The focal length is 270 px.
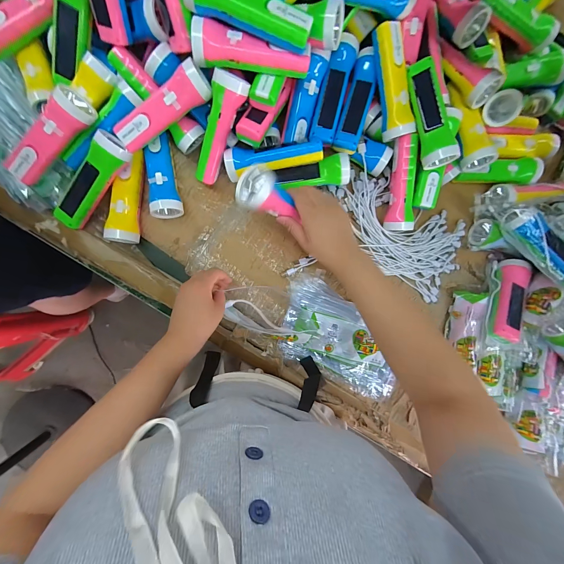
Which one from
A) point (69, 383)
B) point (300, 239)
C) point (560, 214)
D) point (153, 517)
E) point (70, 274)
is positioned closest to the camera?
point (153, 517)

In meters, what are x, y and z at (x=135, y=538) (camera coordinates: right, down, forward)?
(-0.076, 0.133, 0.140)

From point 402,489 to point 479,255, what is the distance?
0.539 metres

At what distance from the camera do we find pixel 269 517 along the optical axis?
0.517ft

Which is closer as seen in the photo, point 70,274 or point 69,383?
point 70,274

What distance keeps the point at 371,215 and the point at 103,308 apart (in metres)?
1.191

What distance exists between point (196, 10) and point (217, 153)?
0.544 ft

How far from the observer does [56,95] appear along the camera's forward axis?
1.226ft

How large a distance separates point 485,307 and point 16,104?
35.03 inches

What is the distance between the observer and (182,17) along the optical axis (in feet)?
1.174

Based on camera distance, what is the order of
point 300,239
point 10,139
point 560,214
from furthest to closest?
point 560,214 → point 10,139 → point 300,239

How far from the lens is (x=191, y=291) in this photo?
1.232 ft

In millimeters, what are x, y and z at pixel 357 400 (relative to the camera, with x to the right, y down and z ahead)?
(151, 239, 545)

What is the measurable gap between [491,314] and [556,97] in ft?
1.550

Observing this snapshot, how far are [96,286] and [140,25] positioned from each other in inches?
31.17

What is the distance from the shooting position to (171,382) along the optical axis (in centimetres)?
33.4

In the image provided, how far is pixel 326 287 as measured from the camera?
523 millimetres

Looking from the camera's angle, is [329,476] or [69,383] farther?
[69,383]

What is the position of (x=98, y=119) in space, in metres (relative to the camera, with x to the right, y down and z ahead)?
(-0.285, -0.252, 0.419)

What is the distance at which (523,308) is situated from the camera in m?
0.509

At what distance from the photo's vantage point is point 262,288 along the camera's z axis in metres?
0.516

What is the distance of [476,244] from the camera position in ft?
1.757

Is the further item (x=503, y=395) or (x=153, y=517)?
(x=503, y=395)
